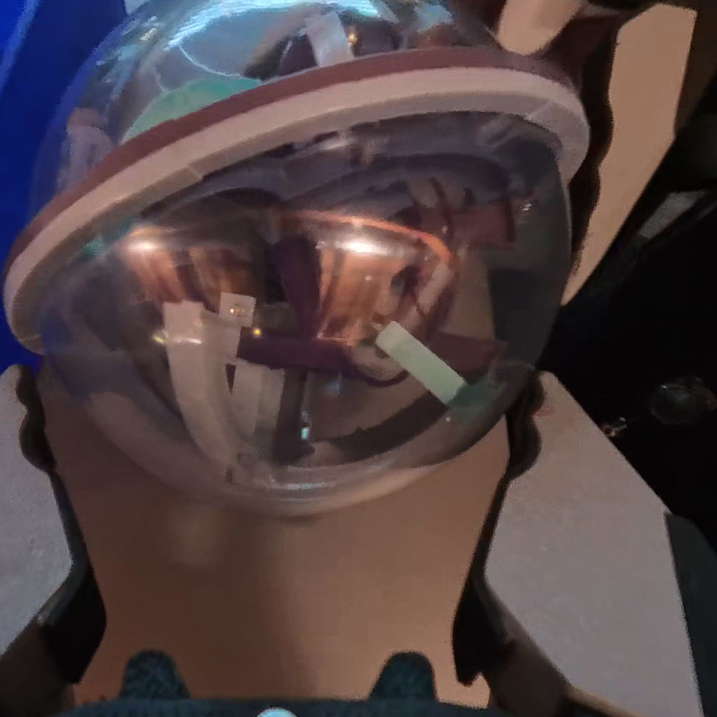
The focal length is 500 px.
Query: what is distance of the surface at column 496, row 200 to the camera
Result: 11.0cm.
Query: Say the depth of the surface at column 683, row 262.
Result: 33.6cm.
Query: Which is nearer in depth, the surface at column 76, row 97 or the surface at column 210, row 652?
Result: The surface at column 76, row 97.
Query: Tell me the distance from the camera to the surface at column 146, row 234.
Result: 8.8cm.
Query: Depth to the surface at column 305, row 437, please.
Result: 10.8cm.
